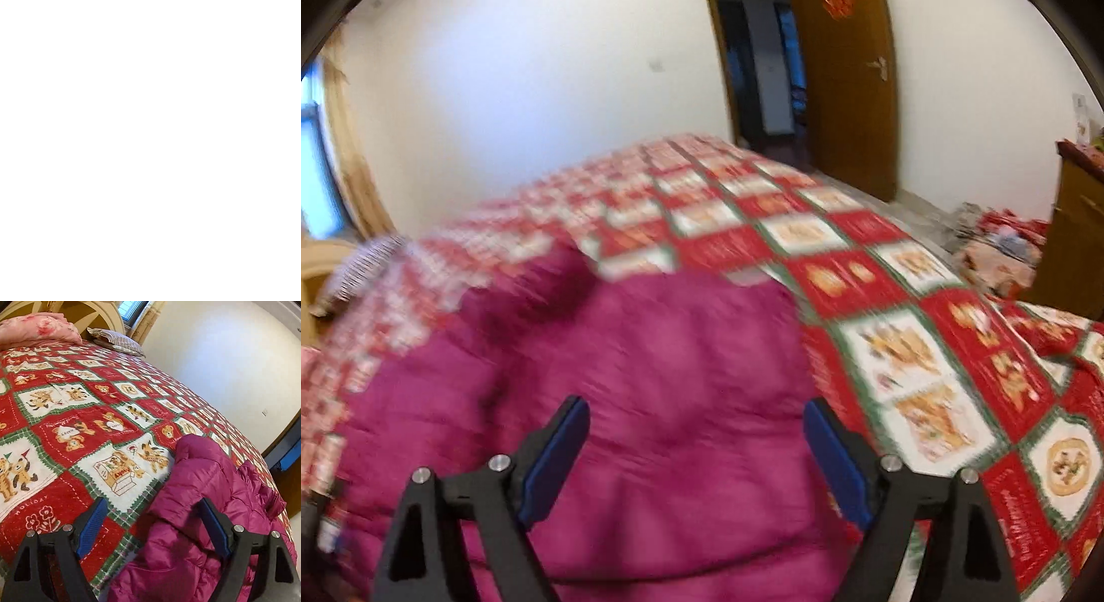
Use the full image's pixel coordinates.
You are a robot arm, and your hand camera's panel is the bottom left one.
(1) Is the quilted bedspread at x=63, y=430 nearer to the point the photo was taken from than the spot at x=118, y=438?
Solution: yes
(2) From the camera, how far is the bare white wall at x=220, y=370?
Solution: about 1653 mm
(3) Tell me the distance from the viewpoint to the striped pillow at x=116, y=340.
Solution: about 901 mm
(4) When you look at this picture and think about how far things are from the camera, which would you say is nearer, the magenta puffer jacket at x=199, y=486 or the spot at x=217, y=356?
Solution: the magenta puffer jacket at x=199, y=486
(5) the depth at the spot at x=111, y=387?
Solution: about 325 mm
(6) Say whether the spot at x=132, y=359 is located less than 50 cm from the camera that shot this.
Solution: no
